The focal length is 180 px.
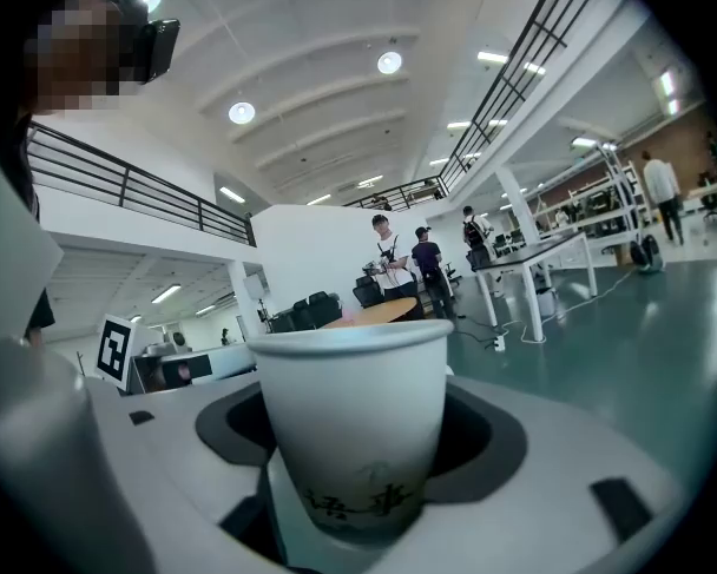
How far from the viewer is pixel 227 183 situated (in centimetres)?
424.4

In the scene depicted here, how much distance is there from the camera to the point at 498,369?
1.106 meters

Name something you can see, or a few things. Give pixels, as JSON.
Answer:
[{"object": "cup", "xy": [355, 423]}]

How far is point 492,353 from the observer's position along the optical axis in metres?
1.332

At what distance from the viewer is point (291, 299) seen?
379.8 centimetres

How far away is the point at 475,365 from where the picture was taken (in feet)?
4.215

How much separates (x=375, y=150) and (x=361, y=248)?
4952 millimetres

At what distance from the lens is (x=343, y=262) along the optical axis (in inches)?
145.39

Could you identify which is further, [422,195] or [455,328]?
[422,195]

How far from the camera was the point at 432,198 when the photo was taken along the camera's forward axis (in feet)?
17.890

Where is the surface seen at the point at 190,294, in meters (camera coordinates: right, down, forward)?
(-5.239, 0.208, 4.321)

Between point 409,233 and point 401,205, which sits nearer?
point 409,233

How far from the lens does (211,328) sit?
6.712m

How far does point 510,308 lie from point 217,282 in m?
6.550

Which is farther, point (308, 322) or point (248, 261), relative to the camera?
point (248, 261)

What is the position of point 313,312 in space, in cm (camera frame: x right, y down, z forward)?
(-76.9, 44.1, 294.8)

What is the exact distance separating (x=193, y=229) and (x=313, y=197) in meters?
6.342

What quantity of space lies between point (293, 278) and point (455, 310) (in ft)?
10.930
